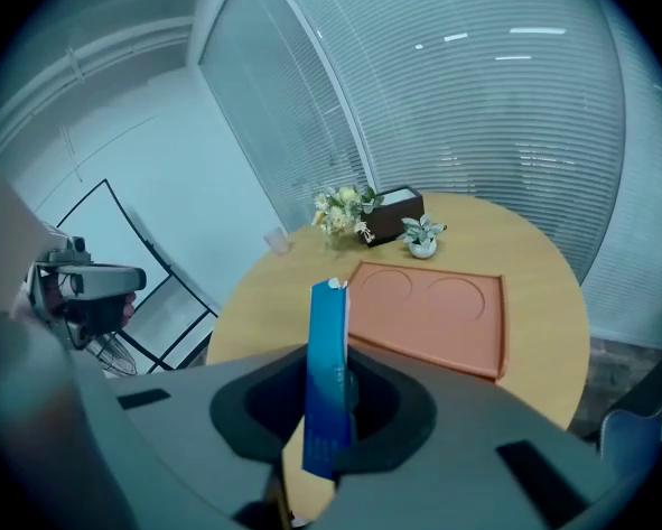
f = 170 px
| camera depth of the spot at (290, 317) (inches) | 15 |
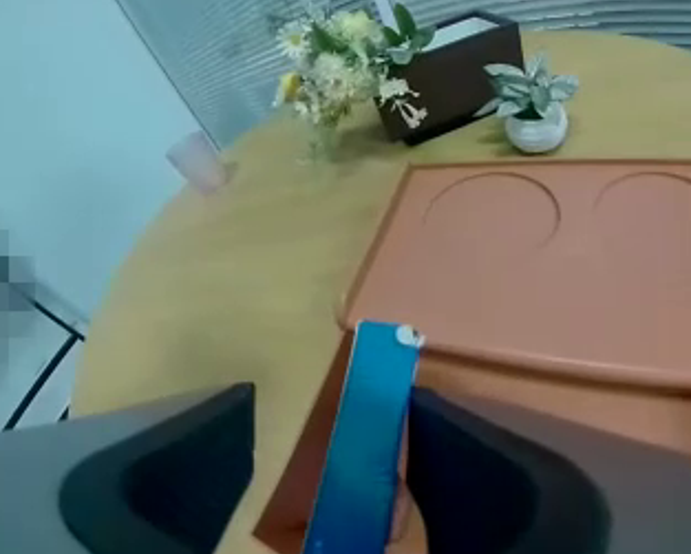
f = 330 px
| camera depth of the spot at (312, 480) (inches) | 7 |
